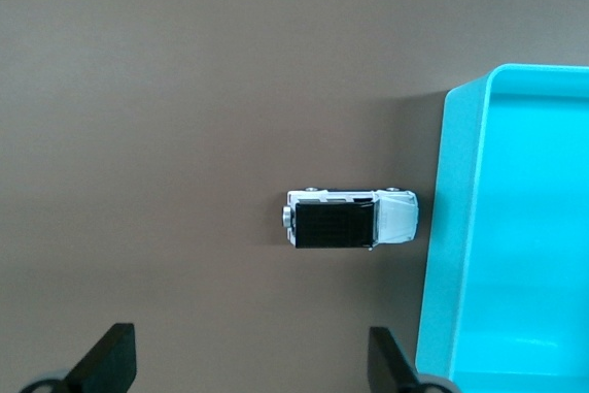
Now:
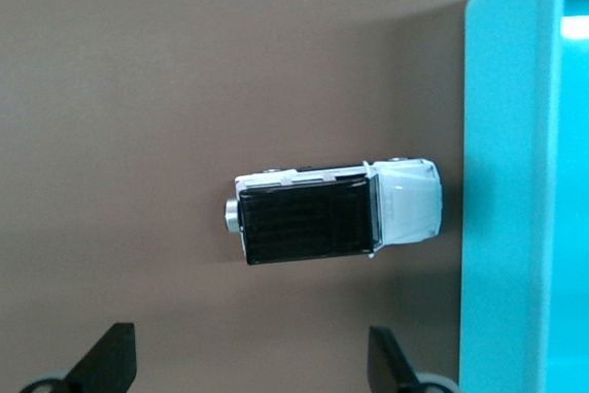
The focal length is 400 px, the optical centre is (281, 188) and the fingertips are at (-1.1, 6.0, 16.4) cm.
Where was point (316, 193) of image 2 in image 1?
[341, 208]
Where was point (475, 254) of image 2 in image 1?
[434, 252]
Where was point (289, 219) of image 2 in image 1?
[324, 222]
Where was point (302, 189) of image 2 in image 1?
[333, 205]
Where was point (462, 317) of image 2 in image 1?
[424, 293]
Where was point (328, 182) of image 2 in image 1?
[349, 202]
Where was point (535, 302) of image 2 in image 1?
[459, 289]
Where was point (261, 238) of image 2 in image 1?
[305, 232]
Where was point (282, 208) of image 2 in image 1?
[320, 216]
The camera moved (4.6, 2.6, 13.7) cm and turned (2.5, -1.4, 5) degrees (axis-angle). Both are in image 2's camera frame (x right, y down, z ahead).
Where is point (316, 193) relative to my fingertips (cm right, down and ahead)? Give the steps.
Same point in image 1: (341, 208)
Lens distortion: small
Corrected for the turn = (341, 208) rotated by (-2.5, 1.4, -5) degrees = (354, 220)
Shift in x = 354 - 316 = 38 px
Pixels from centre = 354 - 281 = 73 px
Depth = (focal length * move right - pixels from centre * move ahead) / shift = (400 * 4.6 - 73 * 13.7) / 38 = (1840 - 1000.1) / 38 = 839.9 / 38 = 22.1 cm
Right of the camera = (x - centre x) * depth / focal length = (316 - 281) * 22.1 / 400 = 1.9 cm
Down from the camera = (y - centre y) * depth / focal length = (193 - 188) * 22.1 / 400 = 0.3 cm
From the fingertips = (right, down, depth) - fingertips = (1.9, 0.3, 22.1) - (-1.1, 6.0, 16.4) = (3.0, -5.7, 5.7) cm
Is that point where the fingertips would close? no
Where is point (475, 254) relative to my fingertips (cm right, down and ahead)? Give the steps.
Same point in image 1: (434, 252)
Lens distortion: small, but the parallax is too slight for a reliable depth
Estimated depth ~ 23.9 cm
Right of the camera = (x - centre x) * depth / focal length = (475 - 281) * 23.9 / 400 = 11.6 cm
Down from the camera = (y - centre y) * depth / focal length = (254 - 188) * 23.9 / 400 = 3.9 cm
From the fingertips = (right, down, depth) - fingertips = (11.6, 3.9, 23.9) - (-1.1, 6.0, 16.4) = (12.7, -2.1, 7.5) cm
Is that point where the fingertips would close? no
